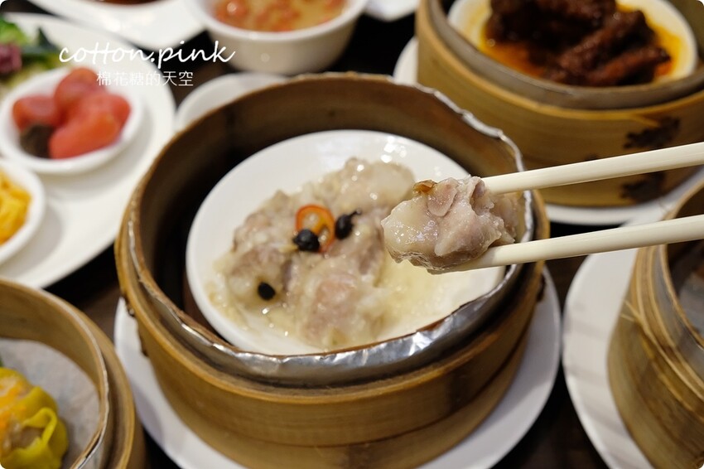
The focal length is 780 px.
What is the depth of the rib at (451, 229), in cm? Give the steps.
Edges: (383, 232), (520, 216)
Actual size ≈ 4.7 cm
Apparent size = √((520 - 383)² + (232 - 216)²) = 138 px
Distance = focal length × actual size / apparent size = 780 × 4.7 / 138 = 26.6 cm
